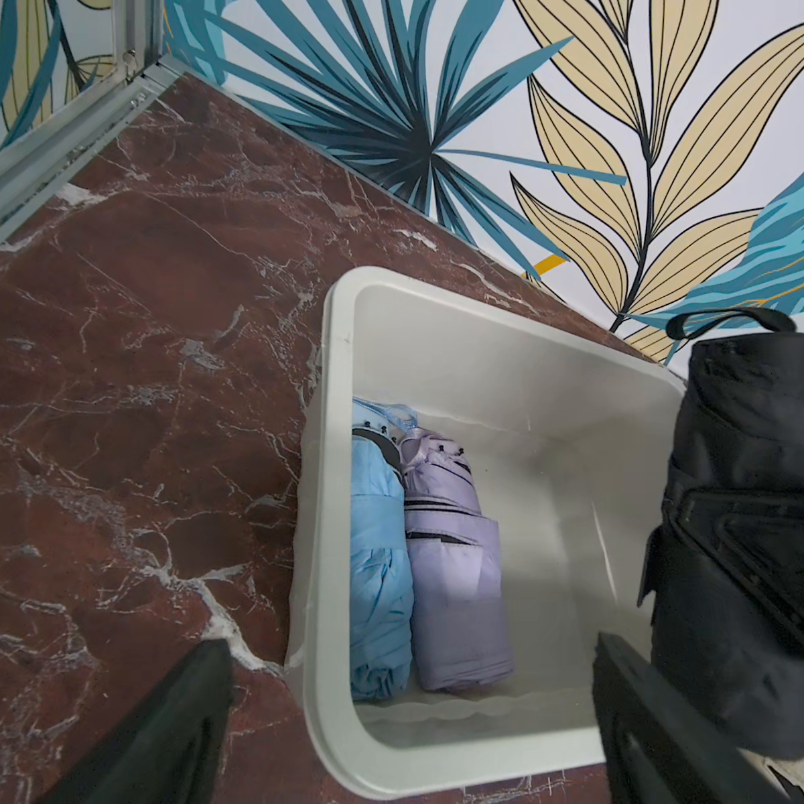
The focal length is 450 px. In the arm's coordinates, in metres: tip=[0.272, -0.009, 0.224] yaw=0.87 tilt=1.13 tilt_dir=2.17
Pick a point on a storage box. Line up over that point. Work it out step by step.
Storage box: pixel (559, 411)
Going straight down, the gripper lands at: (301, 677)
Offset right in the picture ≈ 0.205 m
Offset up in the picture ≈ 0.183 m
Picture right, in the arm's axes = (cos(yaw), sin(yaw)) = (cos(0.87), sin(0.87)) = (0.645, 0.764)
Picture up, in the arm's axes = (-sin(yaw), cos(yaw)) = (-0.764, 0.645)
Move = offset right × picture right + offset up × picture up = 0.205 × (0.645, 0.764) + 0.183 × (-0.764, 0.645) = (-0.008, 0.275) m
Goal = tip + move = (0.272, -0.009) + (-0.008, 0.275) = (0.264, 0.266) m
Distance to move = √((-0.008)² + 0.275²) = 0.275 m
Lined up before the move (within 0.02 m)? 0.275 ≥ 0.02, so no
